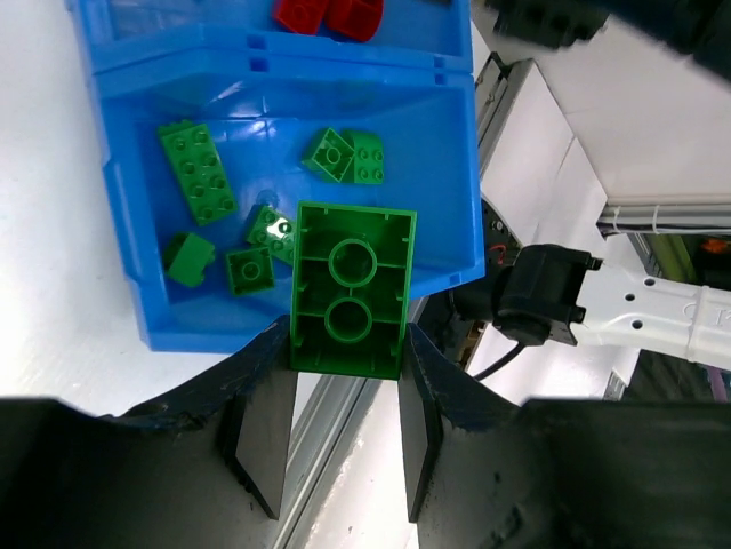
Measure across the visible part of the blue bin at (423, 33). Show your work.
True size ≈ 24.3 cm
Edges: (80, 37), (470, 37)
Apparent size = 470 - 80 = 390 px
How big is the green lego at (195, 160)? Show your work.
True size ≈ 6.8 cm
Edges: (179, 123), (220, 218)
Apparent size = √((220 - 179)² + (218 - 123)²) = 103 px
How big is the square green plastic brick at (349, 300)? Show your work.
True size ≈ 4.8 cm
Edges: (343, 374), (358, 207)
Apparent size = √((358 - 343)² + (374 - 207)²) = 168 px
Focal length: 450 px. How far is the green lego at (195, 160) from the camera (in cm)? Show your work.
Distance = focal length · true size / apparent size = 450 · 6.8 / 103 = 29.7 cm
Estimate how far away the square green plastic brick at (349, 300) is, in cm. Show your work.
Distance = focal length · true size / apparent size = 450 · 4.8 / 168 = 12.9 cm
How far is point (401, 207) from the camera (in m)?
0.394
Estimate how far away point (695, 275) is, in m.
3.613
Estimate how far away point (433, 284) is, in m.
0.321
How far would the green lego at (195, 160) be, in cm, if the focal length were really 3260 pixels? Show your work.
Distance = focal length · true size / apparent size = 3260 · 6.8 / 103 = 215.2 cm
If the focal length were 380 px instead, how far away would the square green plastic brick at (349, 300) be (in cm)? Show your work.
Distance = focal length · true size / apparent size = 380 · 4.8 / 168 = 10.9 cm
